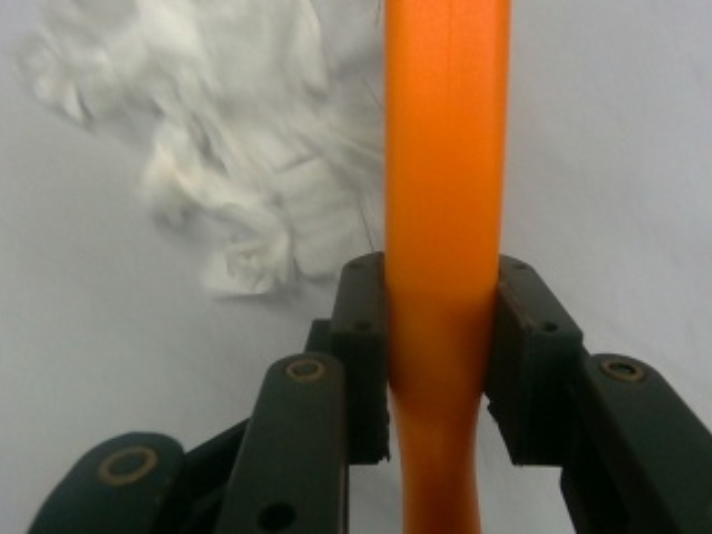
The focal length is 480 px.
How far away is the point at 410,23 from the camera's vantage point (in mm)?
80

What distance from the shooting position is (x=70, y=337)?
178mm

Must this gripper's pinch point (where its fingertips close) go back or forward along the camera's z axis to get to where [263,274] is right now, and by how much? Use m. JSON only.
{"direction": "forward", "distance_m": 0.057}

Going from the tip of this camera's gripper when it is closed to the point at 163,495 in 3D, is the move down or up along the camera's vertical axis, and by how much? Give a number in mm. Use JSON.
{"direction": "down", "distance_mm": 17}

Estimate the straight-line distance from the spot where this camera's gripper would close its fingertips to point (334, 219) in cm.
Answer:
6.3

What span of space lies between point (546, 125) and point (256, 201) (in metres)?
0.10

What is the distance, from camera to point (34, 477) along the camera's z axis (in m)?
0.18

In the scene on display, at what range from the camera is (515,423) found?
0.08 m

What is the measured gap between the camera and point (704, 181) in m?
0.15

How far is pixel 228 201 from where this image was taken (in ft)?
0.56

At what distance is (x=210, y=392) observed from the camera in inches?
6.68

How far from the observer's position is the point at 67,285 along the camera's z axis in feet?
0.59

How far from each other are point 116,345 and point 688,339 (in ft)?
0.63

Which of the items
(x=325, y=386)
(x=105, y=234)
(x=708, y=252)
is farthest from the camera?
(x=105, y=234)

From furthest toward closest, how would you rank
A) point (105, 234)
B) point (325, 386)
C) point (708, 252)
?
point (105, 234) > point (708, 252) > point (325, 386)

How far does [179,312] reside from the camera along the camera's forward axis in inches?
6.79

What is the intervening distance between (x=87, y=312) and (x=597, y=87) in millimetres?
191

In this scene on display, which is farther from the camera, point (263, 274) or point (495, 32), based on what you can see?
point (263, 274)

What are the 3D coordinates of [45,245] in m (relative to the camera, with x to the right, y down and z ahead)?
(-0.112, -0.008, 0.181)

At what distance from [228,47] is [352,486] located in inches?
6.16

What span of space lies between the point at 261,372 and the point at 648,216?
13.8 cm

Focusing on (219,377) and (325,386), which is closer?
(325,386)

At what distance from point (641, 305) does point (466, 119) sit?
10.7 cm

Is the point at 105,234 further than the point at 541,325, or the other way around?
the point at 105,234

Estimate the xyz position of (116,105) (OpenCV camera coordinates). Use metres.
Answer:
(-0.085, -0.058, 0.179)

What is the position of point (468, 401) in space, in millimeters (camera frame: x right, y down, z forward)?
(22, 26, 93)

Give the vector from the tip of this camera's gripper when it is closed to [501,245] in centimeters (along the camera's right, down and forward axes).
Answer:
(3.1, -1.5, 4.5)
